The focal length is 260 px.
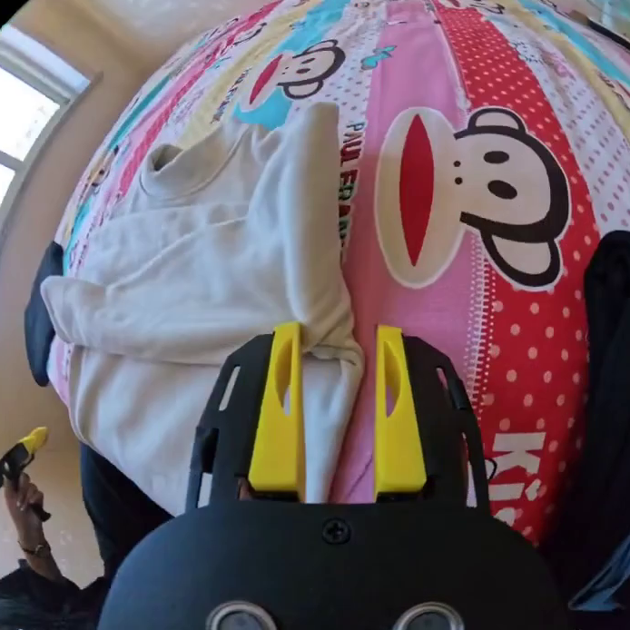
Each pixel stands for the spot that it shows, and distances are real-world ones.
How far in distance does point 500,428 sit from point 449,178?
0.678 ft

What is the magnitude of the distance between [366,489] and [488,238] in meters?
0.210

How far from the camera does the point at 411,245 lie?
18.9 cm

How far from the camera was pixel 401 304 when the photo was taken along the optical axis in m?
0.179

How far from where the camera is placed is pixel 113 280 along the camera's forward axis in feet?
0.975

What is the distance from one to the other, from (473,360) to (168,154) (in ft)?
1.494

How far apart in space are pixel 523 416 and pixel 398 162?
0.241 meters

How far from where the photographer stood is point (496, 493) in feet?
0.379

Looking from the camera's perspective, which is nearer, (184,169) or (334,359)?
(334,359)

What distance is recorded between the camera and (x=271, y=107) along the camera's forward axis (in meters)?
0.320

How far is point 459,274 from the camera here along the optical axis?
0.168 meters

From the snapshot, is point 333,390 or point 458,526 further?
point 333,390

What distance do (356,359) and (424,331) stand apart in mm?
52

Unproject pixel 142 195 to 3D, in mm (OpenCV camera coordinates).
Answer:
(-260, -181, 316)

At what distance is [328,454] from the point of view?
157 millimetres

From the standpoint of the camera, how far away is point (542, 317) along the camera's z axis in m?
0.137

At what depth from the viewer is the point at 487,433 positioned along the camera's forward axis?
131mm

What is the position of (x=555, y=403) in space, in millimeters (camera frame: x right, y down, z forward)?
(164, 58, 119)

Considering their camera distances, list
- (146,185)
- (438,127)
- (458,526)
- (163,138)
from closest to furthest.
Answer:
(458,526) → (438,127) → (146,185) → (163,138)

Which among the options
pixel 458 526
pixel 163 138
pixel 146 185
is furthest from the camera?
pixel 163 138

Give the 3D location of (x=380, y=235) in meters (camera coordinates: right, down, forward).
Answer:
(0.053, -0.066, 0.202)

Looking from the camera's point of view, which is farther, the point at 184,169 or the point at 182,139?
the point at 182,139

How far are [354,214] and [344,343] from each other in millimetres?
119
